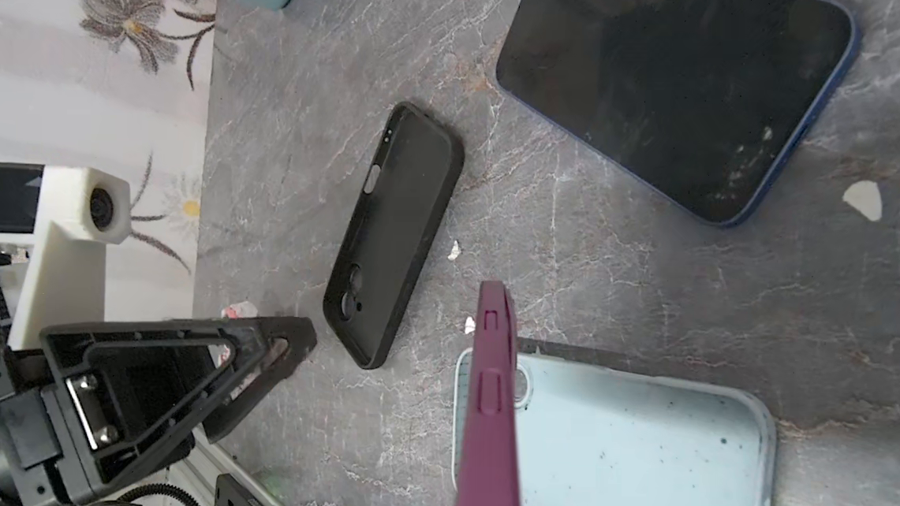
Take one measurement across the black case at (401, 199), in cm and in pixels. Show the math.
Actual size: about 15.3 cm
Edge pixels: (344, 346), (433, 121)
Apparent size = sqrt((433 - 344)^2 + (346 - 121)^2) = 242 px
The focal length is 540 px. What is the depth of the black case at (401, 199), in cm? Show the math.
Depth = focal length * actual size / apparent size = 540 * 15.3 / 242 = 34.1 cm
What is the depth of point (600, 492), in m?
0.222
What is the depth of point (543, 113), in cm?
24.5
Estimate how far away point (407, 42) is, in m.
0.342
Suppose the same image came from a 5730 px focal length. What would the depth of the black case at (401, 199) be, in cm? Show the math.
Depth = focal length * actual size / apparent size = 5730 * 15.3 / 242 = 362.3 cm
